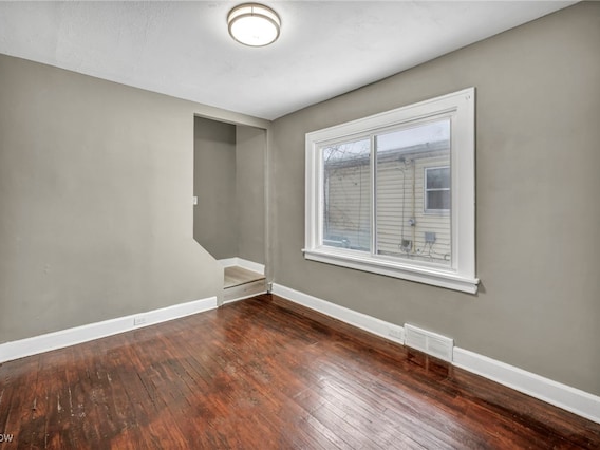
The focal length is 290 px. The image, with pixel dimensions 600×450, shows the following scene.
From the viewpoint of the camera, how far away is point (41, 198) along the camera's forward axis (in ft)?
8.28

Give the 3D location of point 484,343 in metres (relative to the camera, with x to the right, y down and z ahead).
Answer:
(1.41, 0.91, 2.27)

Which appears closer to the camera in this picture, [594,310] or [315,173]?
[594,310]

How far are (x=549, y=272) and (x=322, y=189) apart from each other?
234 centimetres

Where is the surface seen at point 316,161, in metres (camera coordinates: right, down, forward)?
(0.20, -0.81, 3.69)

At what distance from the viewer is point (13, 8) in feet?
6.00

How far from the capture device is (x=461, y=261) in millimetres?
2375

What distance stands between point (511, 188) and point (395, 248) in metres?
1.12

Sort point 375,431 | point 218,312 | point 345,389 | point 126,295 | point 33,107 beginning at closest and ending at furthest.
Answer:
1. point 375,431
2. point 345,389
3. point 33,107
4. point 126,295
5. point 218,312

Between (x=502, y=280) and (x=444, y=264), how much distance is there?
46 cm

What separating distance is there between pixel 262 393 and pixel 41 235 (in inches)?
93.3

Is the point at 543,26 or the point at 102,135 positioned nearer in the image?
the point at 543,26

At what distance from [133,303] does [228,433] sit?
6.47ft

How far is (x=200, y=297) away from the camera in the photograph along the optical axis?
11.6 ft

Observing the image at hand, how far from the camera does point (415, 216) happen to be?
2.78 m

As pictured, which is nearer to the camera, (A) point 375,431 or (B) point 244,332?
(A) point 375,431

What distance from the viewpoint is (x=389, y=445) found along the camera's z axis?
1602mm

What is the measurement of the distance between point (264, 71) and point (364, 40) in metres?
0.96

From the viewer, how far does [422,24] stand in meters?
2.04

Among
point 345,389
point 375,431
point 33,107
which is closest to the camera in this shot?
point 375,431

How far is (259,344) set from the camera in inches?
108

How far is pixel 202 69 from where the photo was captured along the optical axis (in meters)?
2.64

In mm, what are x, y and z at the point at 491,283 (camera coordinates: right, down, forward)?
(1451, 445, 2241)
